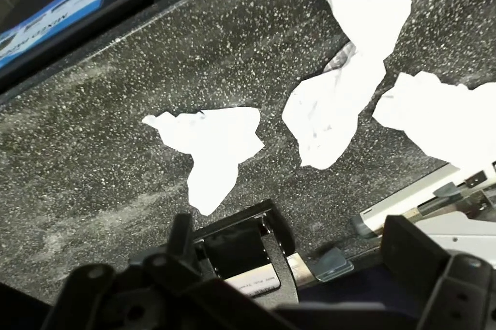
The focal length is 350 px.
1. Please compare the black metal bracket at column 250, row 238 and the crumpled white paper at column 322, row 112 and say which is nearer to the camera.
the crumpled white paper
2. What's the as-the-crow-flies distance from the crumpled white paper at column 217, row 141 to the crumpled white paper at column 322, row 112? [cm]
12.7 cm
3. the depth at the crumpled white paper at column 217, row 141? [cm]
43.5 cm
